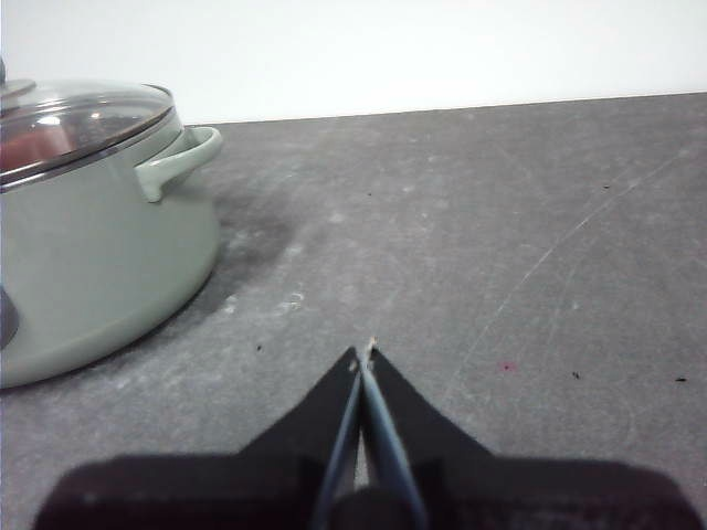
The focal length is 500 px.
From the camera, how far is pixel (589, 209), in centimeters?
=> 43.3
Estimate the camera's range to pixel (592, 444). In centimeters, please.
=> 24.2
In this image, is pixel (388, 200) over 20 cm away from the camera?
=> Yes
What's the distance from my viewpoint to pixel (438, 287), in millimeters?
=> 365
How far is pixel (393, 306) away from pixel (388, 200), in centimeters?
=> 17.8
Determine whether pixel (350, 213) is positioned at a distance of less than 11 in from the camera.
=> No
